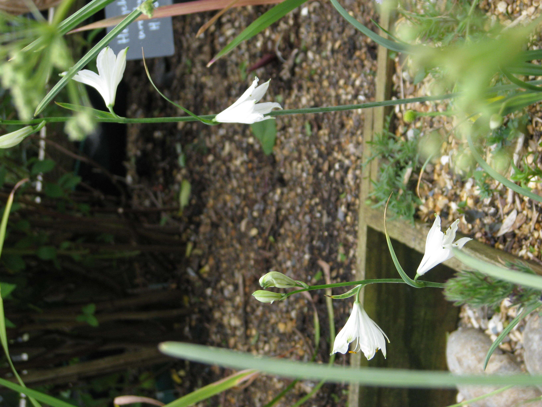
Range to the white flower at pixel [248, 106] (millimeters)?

420 mm

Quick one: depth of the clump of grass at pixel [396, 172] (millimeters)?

713 mm

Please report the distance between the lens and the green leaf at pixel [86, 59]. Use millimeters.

398 mm

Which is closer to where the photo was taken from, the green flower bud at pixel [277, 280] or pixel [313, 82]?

the green flower bud at pixel [277, 280]

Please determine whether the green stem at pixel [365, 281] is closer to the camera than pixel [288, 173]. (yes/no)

yes

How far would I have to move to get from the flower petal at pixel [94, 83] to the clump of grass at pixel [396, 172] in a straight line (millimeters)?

389 mm

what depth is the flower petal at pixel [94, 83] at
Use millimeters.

445 mm

